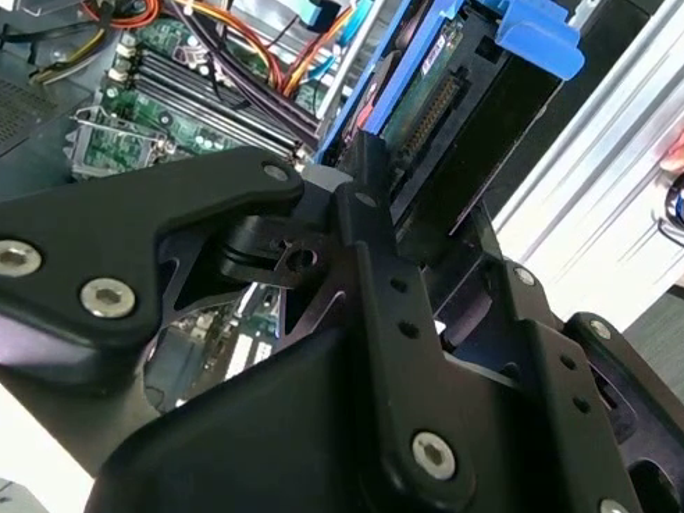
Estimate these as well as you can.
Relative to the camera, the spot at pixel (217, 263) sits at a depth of 4.1 inches.
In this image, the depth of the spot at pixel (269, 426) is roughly 2.6 inches.
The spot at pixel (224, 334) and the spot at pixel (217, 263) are 16.8 inches apart.
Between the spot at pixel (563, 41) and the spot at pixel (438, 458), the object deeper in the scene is the spot at pixel (563, 41).
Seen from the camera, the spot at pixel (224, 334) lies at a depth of 20.4 inches.
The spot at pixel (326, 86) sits 15.5 inches from the camera.
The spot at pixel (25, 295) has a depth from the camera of 2.5 inches.
